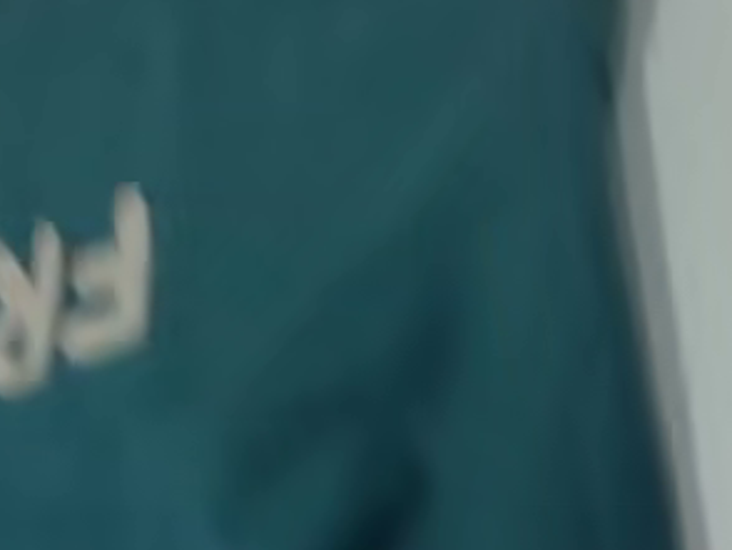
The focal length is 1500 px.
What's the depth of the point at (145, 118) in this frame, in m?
0.441 metres
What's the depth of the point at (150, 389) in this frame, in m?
0.405 metres
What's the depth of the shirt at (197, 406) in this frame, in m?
0.382 metres
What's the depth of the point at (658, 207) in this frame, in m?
0.334 metres
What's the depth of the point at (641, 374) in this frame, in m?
0.321 metres
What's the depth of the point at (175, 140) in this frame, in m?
0.430 metres
